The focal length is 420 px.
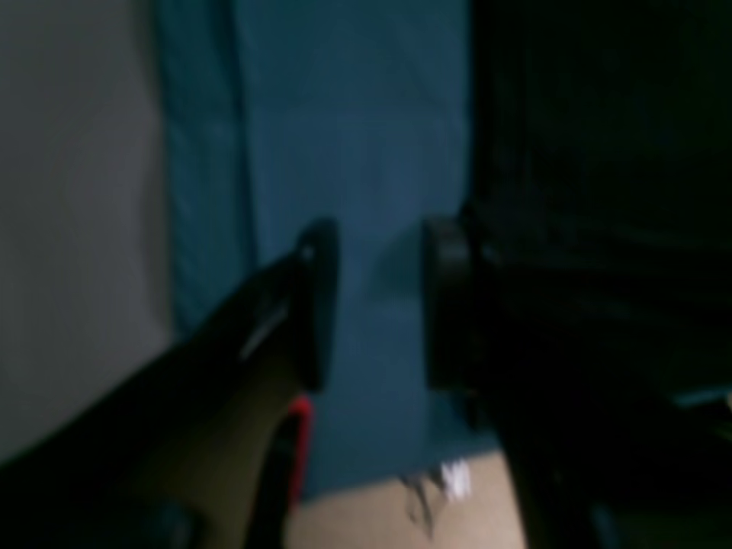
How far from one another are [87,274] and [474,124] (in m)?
0.190

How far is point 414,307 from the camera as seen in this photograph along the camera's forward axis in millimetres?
209

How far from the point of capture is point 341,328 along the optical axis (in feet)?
0.661

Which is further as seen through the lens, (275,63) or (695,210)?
(695,210)

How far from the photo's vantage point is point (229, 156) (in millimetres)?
186

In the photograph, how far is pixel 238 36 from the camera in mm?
184

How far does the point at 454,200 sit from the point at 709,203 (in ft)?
0.572

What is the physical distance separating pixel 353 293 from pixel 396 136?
8.0cm

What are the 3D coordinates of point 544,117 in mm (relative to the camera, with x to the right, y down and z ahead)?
(97, -85, 220)

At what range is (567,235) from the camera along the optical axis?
0.733 feet

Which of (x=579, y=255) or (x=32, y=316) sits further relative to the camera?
(x=579, y=255)

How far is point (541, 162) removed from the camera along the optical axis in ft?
0.721

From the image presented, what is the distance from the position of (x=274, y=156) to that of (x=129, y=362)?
109 millimetres

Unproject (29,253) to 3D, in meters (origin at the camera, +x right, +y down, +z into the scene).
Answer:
(-0.133, -0.008, 0.172)

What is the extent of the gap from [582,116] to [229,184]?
19.1 centimetres

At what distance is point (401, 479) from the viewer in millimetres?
211

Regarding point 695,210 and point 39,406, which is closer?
point 39,406

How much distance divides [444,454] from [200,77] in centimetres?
21.3

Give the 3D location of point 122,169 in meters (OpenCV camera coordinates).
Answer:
(-0.100, -0.043, 0.178)

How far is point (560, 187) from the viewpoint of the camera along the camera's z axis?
0.731 feet

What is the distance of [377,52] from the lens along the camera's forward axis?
19.9 cm
